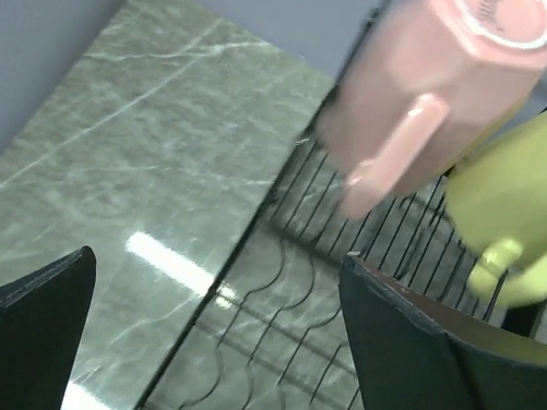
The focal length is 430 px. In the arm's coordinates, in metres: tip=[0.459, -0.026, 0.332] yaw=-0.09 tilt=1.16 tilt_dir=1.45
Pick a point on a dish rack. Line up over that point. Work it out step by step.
Dish rack: pixel (252, 392)
Where the gripper would land: (206, 309)
Gap right in the picture ≈ 0.051 m
Gap up in the picture ≈ -0.082 m
Picture right, in the arm's axes = (cos(yaw), sin(yaw)) = (cos(-0.09), sin(-0.09)) = (0.996, -0.090)
Picture up, in the arm's axes = (-sin(yaw), cos(yaw)) = (0.090, 0.996)
Move = gap right × picture right + gap up × picture up = 0.051 × (0.996, -0.090) + (-0.082) × (0.090, 0.996) = (0.043, -0.086) m
Goal = tip + move = (0.459, -0.026) + (0.043, -0.086) = (0.502, -0.112) m
Distance to move = √(0.043² + (-0.086)²) = 0.096 m
Lined up before moving (within 0.02 m)? 0.096 ≥ 0.02, so no
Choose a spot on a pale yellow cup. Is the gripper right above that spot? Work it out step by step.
Pale yellow cup: pixel (514, 195)
Where the gripper would land: (206, 309)
Gap right in the picture ≈ 0.155 m
Gap up in the picture ≈ 0.046 m
Picture right, in the arm's axes = (cos(yaw), sin(yaw)) = (cos(-0.09), sin(-0.09)) = (0.996, -0.090)
Picture up, in the arm's axes = (-sin(yaw), cos(yaw)) = (0.090, 0.996)
Move = gap right × picture right + gap up × picture up = 0.155 × (0.996, -0.090) + 0.046 × (0.090, 0.996) = (0.159, 0.032) m
Goal = tip + move = (0.459, -0.026) + (0.159, 0.032) = (0.618, 0.006) m
Distance to move = √(0.159² + 0.032²) = 0.162 m
Lined up (within 0.02 m)? 0.162 ≥ 0.02, so no
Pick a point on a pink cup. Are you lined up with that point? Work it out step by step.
Pink cup: pixel (454, 61)
Where the gripper would land: (206, 309)
Gap right in the picture ≈ 0.098 m
Gap up in the picture ≈ 0.085 m
Picture right, in the arm's axes = (cos(yaw), sin(yaw)) = (cos(-0.09), sin(-0.09)) = (0.996, -0.090)
Picture up, in the arm's axes = (-sin(yaw), cos(yaw)) = (0.090, 0.996)
Move = gap right × picture right + gap up × picture up = 0.098 × (0.996, -0.090) + 0.085 × (0.090, 0.996) = (0.105, 0.076) m
Goal = tip + move = (0.459, -0.026) + (0.105, 0.076) = (0.564, 0.050) m
Distance to move = √(0.105² + 0.076²) = 0.130 m
Lined up (within 0.02 m)? 0.130 ≥ 0.02, so no
